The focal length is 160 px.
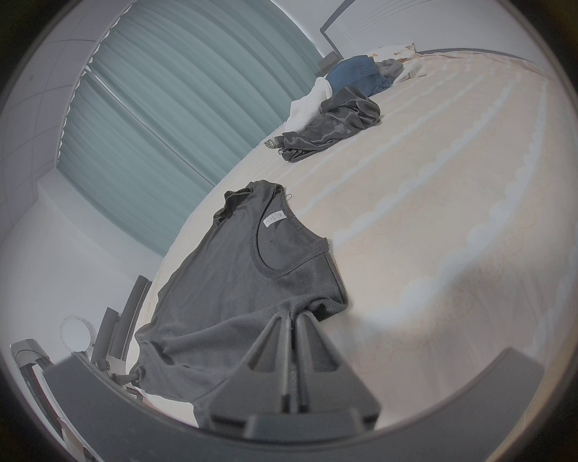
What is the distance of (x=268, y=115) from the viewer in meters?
1.282

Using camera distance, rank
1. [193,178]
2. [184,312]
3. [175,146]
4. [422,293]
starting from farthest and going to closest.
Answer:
[193,178] > [175,146] > [184,312] > [422,293]

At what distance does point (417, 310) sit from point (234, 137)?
1.716 meters

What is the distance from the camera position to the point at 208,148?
136.7 centimetres

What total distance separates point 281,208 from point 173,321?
0.325 m

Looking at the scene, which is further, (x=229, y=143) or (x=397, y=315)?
(x=229, y=143)

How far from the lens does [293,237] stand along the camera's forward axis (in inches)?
6.83

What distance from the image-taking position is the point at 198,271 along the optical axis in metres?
0.314

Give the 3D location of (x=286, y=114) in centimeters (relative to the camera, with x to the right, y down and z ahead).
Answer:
(-2.3, -112.8, 129.1)

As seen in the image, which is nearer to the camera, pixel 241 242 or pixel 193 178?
pixel 241 242

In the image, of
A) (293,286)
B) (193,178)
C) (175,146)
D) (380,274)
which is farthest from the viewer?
(193,178)

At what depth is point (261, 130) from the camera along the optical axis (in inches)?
53.32

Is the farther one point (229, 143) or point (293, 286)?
point (229, 143)

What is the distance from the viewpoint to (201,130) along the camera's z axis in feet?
4.083

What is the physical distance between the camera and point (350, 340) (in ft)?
0.279

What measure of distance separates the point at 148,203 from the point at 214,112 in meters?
1.349

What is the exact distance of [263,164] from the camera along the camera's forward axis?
50.8 centimetres

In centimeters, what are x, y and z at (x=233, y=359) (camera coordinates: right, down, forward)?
(-5.4, 12.5, 12.1)

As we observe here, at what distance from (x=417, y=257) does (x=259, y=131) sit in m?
1.652

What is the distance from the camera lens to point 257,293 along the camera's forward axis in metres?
0.158

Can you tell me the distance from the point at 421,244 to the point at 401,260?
18 mm

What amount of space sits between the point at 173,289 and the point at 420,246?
20.16 inches

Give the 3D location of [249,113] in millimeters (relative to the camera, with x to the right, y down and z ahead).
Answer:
(-367, -1107, 1238)
